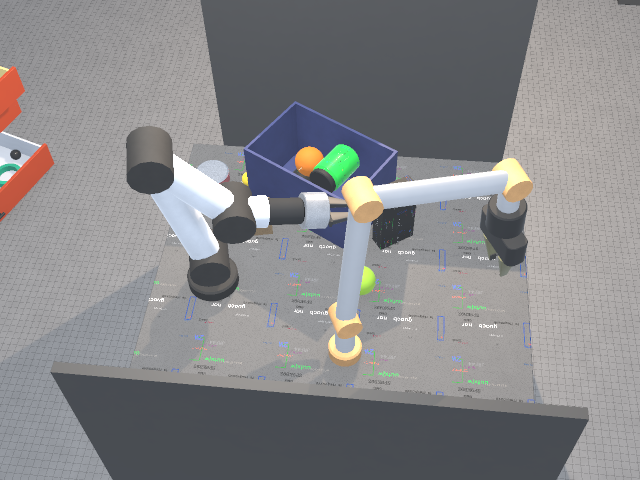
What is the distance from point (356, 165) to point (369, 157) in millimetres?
46

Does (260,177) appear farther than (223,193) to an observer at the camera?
Yes

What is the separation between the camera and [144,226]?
2868 millimetres

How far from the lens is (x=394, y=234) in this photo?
1.891m

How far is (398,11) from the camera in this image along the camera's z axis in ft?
6.924

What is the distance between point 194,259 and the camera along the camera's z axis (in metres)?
1.748

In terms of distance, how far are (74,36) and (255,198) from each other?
2264 mm

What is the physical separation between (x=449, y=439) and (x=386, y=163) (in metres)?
0.703

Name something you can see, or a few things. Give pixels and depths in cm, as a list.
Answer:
- jar [335, 168]: 187.5 cm

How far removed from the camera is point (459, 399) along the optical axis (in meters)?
1.294

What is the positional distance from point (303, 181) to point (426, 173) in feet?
1.278

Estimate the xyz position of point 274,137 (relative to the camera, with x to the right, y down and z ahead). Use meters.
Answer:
(-0.111, -0.250, 1.974)

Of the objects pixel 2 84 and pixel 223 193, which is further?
pixel 2 84

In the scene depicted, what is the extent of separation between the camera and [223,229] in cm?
162.4

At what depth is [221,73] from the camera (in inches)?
92.21

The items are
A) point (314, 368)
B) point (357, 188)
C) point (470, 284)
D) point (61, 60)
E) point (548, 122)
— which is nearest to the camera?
point (357, 188)

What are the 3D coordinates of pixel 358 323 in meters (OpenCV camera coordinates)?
(0.077, 0.166, 1.606)

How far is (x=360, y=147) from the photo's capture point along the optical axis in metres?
1.941
